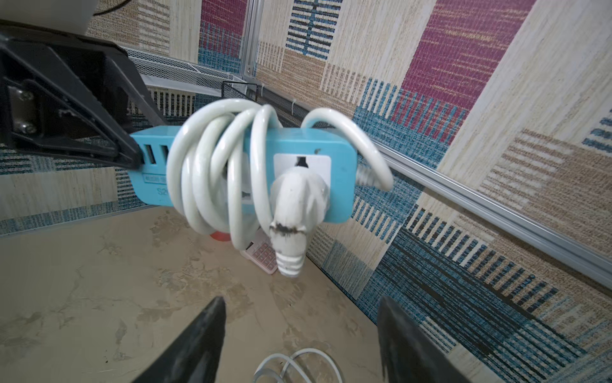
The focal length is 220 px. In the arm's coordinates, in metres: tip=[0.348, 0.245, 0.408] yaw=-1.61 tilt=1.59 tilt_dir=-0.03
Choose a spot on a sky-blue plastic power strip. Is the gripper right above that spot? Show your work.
Sky-blue plastic power strip: at (297, 142)
Spot straight below the gripper: below the image
Gap right in the image ≈ -0.020 m
Gap up in the image ≈ 0.064 m
Image right, in the arm's axes = (cos(yaw), sin(yaw)) = (cos(-1.61), sin(-1.61)) = (-0.039, -0.999)
Image up, in the arm's axes = (-sin(yaw), cos(yaw)) = (0.999, -0.039)
Move = gap right · image right + gap up · image up = -0.020 · (-0.039, -0.999) + 0.064 · (0.999, -0.039) = (0.065, 0.017) m
Target = tip + move = (0.348, 0.245) + (0.065, 0.017) = (0.413, 0.262) m
Length of the move = √(0.065² + 0.017²) = 0.067 m
Lined up (within 0.02 m)? 0.067 ≥ 0.02, so no
